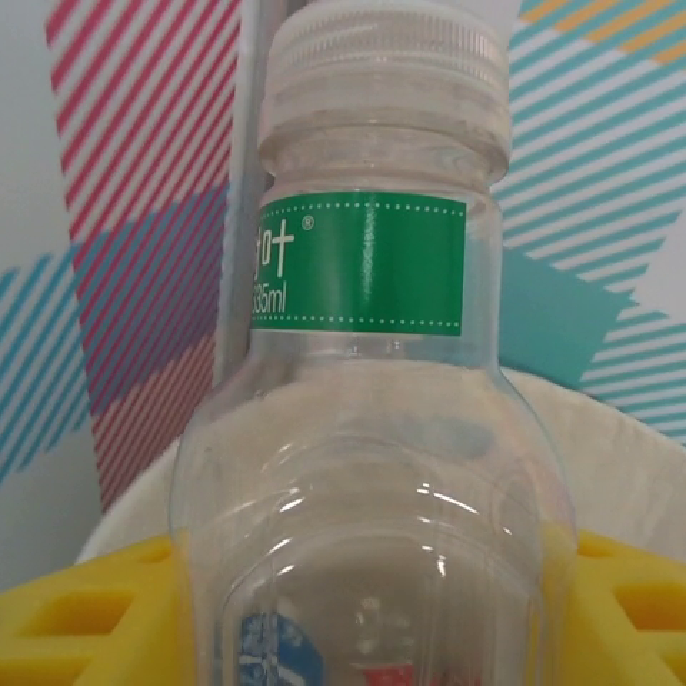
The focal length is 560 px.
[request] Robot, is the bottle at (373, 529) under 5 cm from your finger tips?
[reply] Yep.
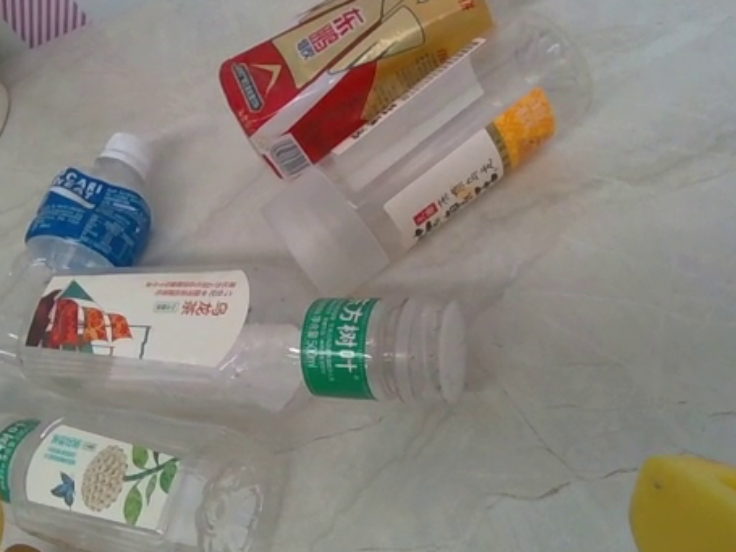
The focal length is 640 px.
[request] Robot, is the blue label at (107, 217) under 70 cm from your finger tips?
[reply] Yep.
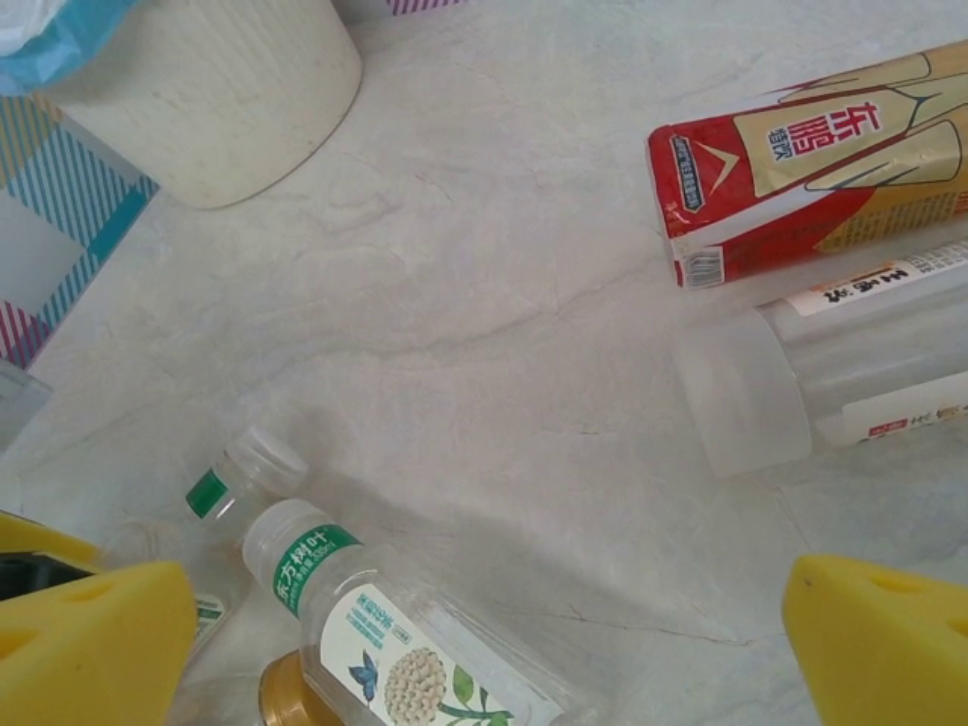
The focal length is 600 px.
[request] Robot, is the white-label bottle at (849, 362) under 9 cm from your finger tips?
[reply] Nope.
